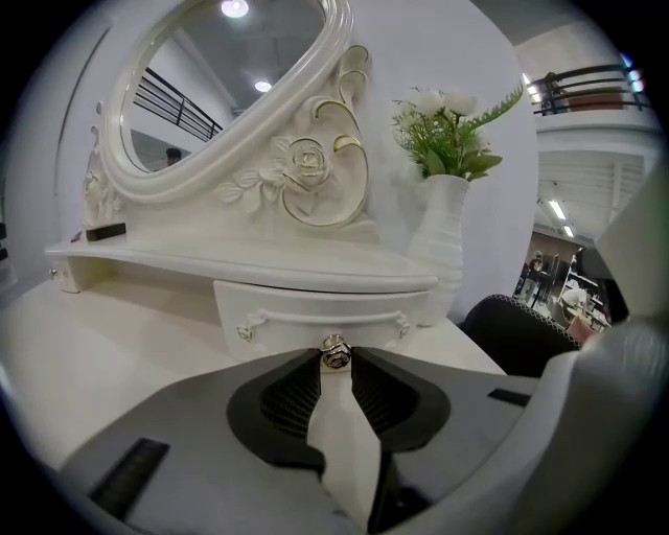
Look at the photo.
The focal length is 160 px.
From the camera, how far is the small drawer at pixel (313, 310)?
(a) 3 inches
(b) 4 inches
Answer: (b)
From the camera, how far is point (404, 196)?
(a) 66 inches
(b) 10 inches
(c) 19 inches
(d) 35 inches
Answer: (b)
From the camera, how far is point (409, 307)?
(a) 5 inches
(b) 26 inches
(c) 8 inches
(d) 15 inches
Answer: (a)
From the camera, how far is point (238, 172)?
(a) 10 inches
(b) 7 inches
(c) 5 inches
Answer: (b)
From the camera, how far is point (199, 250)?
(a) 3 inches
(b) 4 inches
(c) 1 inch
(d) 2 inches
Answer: (b)
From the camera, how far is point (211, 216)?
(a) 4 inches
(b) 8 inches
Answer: (b)
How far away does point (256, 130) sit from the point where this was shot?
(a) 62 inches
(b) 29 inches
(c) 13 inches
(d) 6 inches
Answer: (d)
